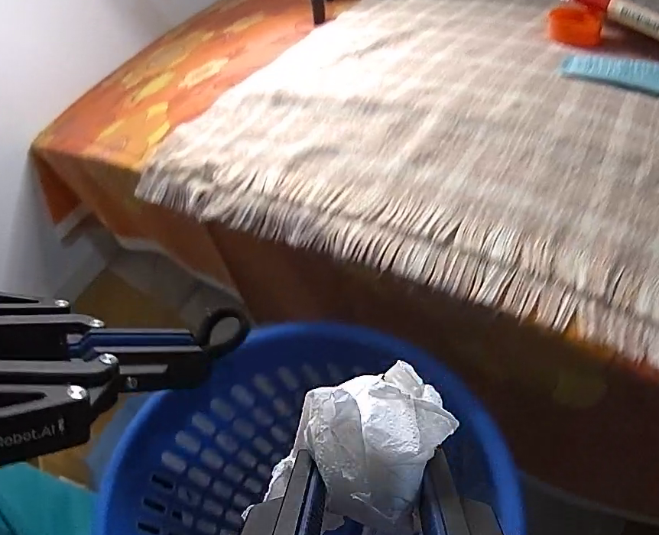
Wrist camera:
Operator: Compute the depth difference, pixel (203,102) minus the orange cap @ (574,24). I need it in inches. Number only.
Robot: 5.4
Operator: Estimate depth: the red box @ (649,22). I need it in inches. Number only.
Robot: 10.4
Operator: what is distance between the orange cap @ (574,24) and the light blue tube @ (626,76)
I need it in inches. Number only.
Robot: 3.1
